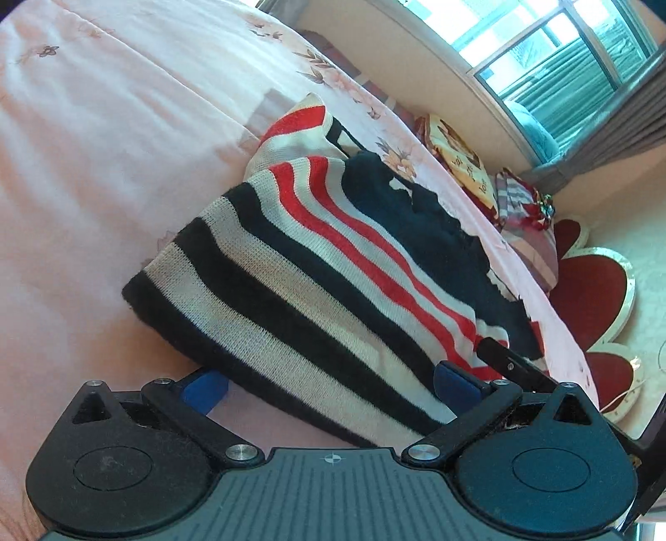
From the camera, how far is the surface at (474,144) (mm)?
1617
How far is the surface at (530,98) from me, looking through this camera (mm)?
2201
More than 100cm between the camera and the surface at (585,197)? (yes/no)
Yes.
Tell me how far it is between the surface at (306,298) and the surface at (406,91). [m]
1.820
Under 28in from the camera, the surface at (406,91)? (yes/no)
No.
